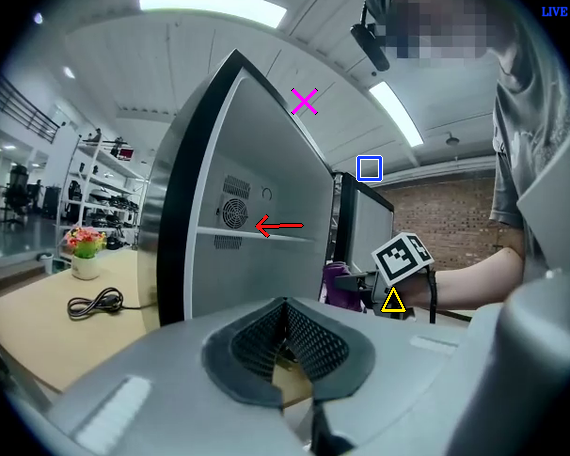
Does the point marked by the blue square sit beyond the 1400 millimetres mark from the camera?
Yes.
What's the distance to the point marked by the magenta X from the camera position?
1575 millimetres.
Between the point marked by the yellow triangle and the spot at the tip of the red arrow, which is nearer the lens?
The point marked by the yellow triangle.
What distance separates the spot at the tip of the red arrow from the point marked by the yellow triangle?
394 millimetres.
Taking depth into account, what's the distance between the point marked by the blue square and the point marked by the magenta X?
2255 millimetres.
